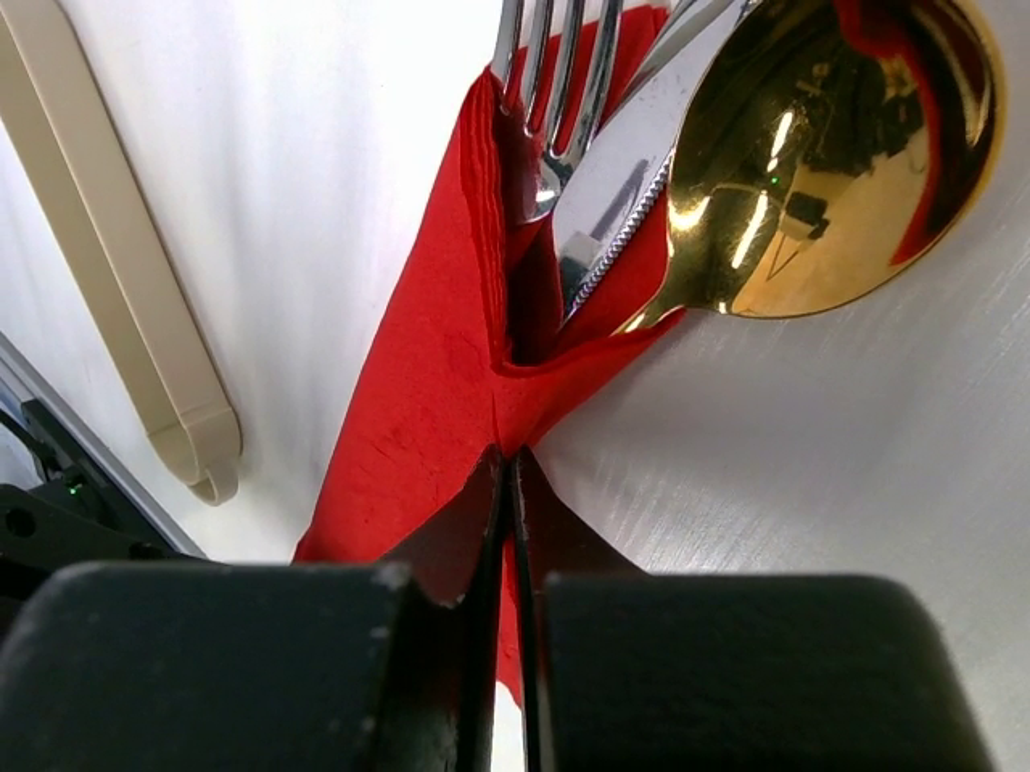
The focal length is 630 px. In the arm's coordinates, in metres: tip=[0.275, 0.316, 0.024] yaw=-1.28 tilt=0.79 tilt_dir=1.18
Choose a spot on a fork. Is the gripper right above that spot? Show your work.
Fork: pixel (556, 97)
Spot straight below the gripper: (531, 445)
Gap right in the picture ≈ 0.014 m
Gap up in the picture ≈ 0.078 m
Picture right, in the arm's axes = (cos(yaw), sin(yaw)) = (cos(-1.28), sin(-1.28)) = (0.287, -0.958)
Picture up, in the arm's axes = (-sin(yaw), cos(yaw)) = (0.958, 0.287)
Move = gap right × picture right + gap up × picture up = 0.014 × (0.287, -0.958) + 0.078 × (0.958, 0.287) = (0.079, 0.009) m
Goal = tip + move = (0.275, 0.316) + (0.079, 0.009) = (0.354, 0.325) m
Distance to move = √(0.079² + 0.009²) = 0.080 m
Lined up (within 0.02 m)? 0.080 ≥ 0.02, so no
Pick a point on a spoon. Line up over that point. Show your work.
Spoon: pixel (821, 145)
Spot straight below the gripper: (531, 445)
Gap right in the picture ≈ 0.059 m
Gap up in the picture ≈ 0.073 m
Picture right, in the arm's axes = (cos(yaw), sin(yaw)) = (cos(-1.28), sin(-1.28)) = (0.287, -0.958)
Picture up, in the arm's axes = (-sin(yaw), cos(yaw)) = (0.958, 0.287)
Move = gap right × picture right + gap up × picture up = 0.059 × (0.287, -0.958) + 0.073 × (0.958, 0.287) = (0.087, -0.036) m
Goal = tip + move = (0.275, 0.316) + (0.087, -0.036) = (0.362, 0.280) m
Distance to move = √(0.087² + (-0.036)²) = 0.094 m
Lined up before the move (within 0.02 m)? 0.094 ≥ 0.02, so no
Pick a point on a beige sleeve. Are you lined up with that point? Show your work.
Beige sleeve: pixel (113, 242)
Spot straight below the gripper: (531, 445)
Gap right in the picture ≈ -0.176 m
Gap up in the picture ≈ 0.032 m
Picture right, in the arm's axes = (cos(yaw), sin(yaw)) = (cos(-1.28), sin(-1.28)) = (0.287, -0.958)
Picture up, in the arm's axes = (-sin(yaw), cos(yaw)) = (0.958, 0.287)
Move = gap right × picture right + gap up × picture up = -0.176 × (0.287, -0.958) + 0.032 × (0.958, 0.287) = (-0.020, 0.178) m
Goal = tip + move = (0.275, 0.316) + (-0.020, 0.178) = (0.255, 0.494) m
Distance to move = √((-0.020)² + 0.178²) = 0.179 m
Lined up (within 0.02 m)? 0.179 ≥ 0.02, so no
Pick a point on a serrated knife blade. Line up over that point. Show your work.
Serrated knife blade: pixel (620, 200)
Spot straight below the gripper: (531, 445)
Gap right in the picture ≈ 0.028 m
Gap up in the picture ≈ 0.063 m
Picture right, in the arm's axes = (cos(yaw), sin(yaw)) = (cos(-1.28), sin(-1.28)) = (0.287, -0.958)
Picture up, in the arm's axes = (-sin(yaw), cos(yaw)) = (0.958, 0.287)
Move = gap right × picture right + gap up × picture up = 0.028 × (0.287, -0.958) + 0.063 × (0.958, 0.287) = (0.068, -0.009) m
Goal = tip + move = (0.275, 0.316) + (0.068, -0.009) = (0.343, 0.307) m
Distance to move = √(0.068² + (-0.009)²) = 0.069 m
Lined up before the move (within 0.02 m)? 0.069 ≥ 0.02, so no
